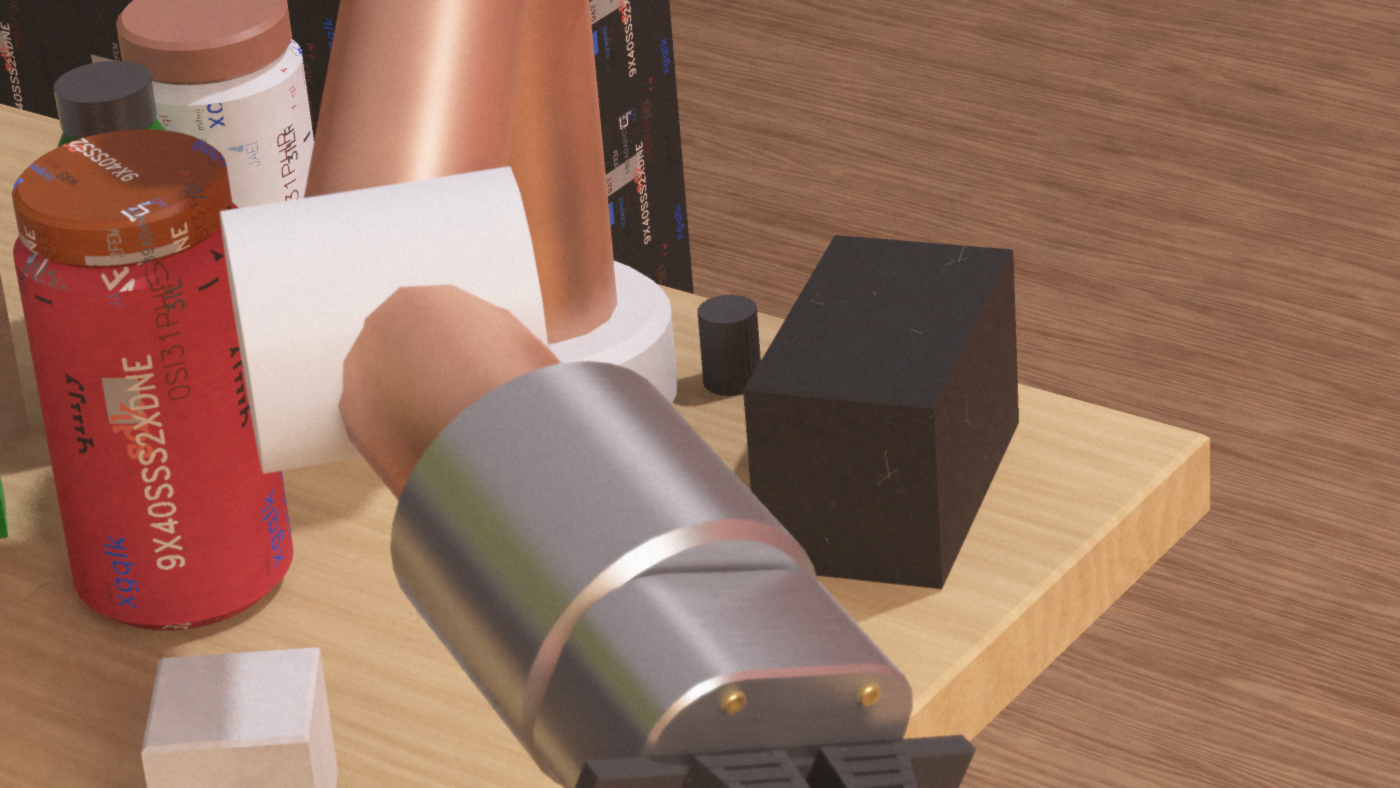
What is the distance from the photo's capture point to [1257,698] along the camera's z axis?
2.462m

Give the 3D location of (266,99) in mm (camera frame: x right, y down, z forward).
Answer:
(-139, -94, 1201)

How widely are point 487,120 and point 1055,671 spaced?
1.661 meters

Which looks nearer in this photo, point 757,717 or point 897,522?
point 757,717

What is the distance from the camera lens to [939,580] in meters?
1.088

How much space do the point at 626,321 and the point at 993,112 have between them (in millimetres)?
2104

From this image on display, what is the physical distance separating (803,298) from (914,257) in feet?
0.132

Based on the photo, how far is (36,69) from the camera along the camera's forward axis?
8.941 feet

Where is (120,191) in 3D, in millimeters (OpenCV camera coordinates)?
(-161, -56, 1046)

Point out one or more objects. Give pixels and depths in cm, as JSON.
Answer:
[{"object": "cap", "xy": [728, 343], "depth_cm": 118.7}, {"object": "cube", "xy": [240, 722], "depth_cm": 98.0}]

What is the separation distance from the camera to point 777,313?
2.961 meters

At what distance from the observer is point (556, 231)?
3.755ft

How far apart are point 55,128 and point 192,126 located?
0.223 m

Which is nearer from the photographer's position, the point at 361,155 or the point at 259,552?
the point at 361,155

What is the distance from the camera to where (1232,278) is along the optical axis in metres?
2.957

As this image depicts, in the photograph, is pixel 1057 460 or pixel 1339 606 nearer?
pixel 1057 460

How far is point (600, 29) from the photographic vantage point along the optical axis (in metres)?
2.718

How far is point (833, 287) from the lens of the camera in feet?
3.686
